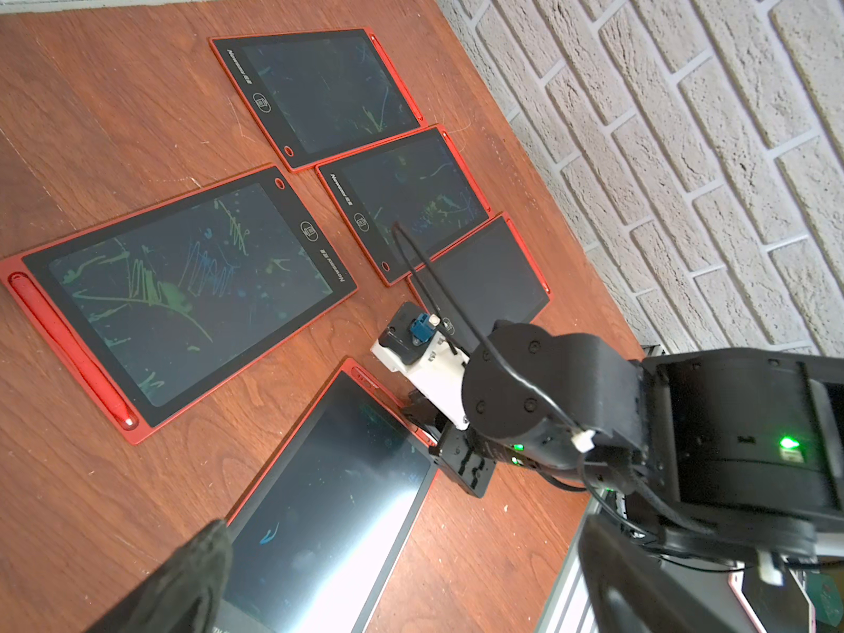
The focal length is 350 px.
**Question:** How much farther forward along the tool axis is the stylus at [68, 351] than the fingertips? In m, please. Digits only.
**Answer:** 0.144

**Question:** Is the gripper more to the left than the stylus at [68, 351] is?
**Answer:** no

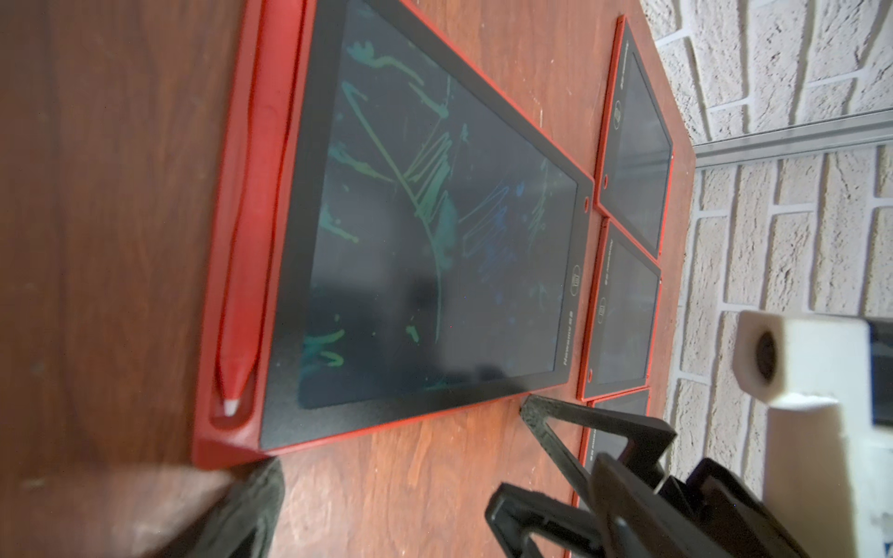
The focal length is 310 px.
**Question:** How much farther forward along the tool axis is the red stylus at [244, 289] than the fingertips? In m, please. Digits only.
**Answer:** 0.008

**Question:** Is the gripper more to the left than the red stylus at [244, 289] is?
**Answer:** no

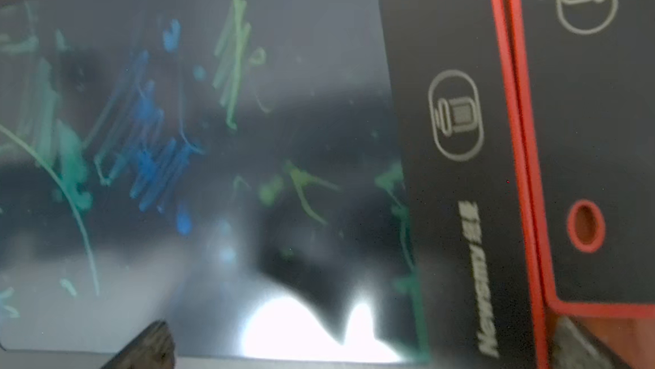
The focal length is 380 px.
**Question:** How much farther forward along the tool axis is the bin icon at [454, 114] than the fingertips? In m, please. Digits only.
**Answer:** 0.024

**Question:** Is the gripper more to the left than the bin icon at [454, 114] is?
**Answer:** yes

